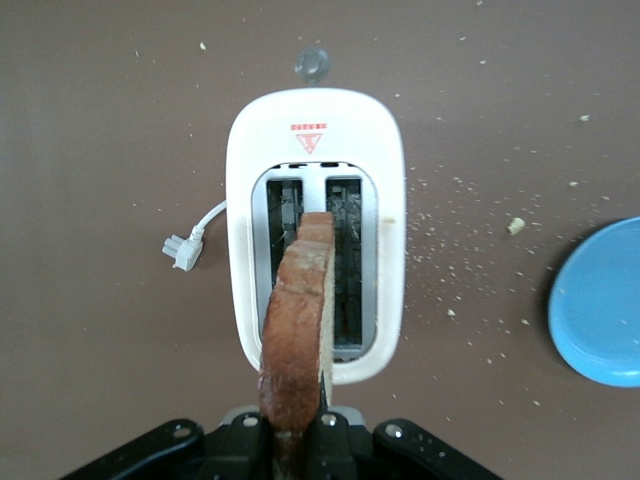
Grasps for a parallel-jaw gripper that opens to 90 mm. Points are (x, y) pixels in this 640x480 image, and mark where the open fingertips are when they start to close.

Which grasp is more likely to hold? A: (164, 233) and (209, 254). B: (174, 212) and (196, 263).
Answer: A

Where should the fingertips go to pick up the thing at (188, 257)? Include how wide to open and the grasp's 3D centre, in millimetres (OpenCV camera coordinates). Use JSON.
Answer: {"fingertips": [[186, 219], [196, 274]], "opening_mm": 64, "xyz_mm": [-150, 3, 439]}

